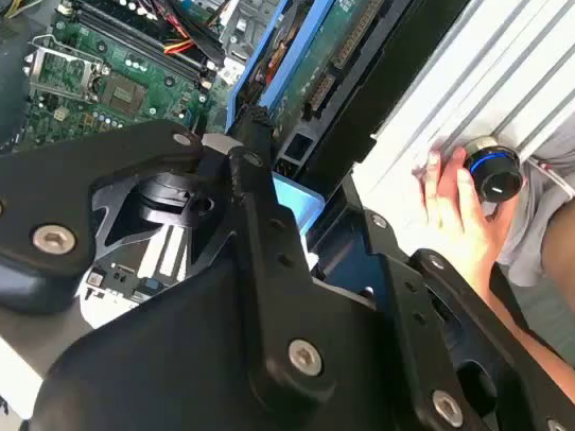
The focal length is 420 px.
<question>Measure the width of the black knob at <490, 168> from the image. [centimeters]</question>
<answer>roughly 5.4 centimeters</answer>
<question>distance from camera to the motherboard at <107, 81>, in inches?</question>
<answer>I'd estimate 17.5 inches.</answer>
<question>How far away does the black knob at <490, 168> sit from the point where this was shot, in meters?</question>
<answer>It's about 0.459 meters away.</answer>
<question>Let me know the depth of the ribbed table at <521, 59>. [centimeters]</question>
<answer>Approximately 44.2 centimeters.</answer>
